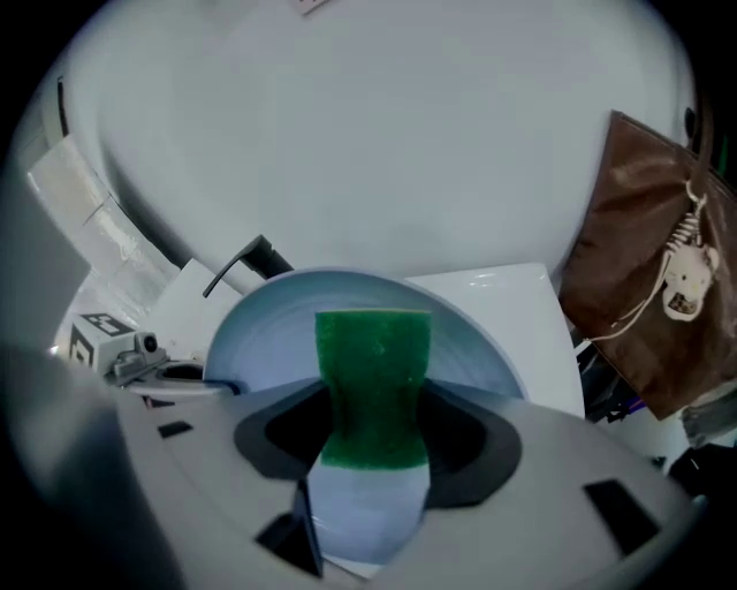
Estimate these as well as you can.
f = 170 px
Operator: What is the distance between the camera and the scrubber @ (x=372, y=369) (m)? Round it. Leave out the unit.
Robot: 0.09
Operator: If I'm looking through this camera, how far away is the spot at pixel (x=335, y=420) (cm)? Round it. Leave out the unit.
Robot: 9
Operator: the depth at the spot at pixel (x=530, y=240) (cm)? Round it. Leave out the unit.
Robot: 19
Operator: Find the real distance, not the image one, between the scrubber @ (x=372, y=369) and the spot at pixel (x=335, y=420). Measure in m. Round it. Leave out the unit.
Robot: 0.04
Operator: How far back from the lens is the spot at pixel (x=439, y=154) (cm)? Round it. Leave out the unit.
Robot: 15
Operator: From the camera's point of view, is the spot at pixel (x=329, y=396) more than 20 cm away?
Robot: no
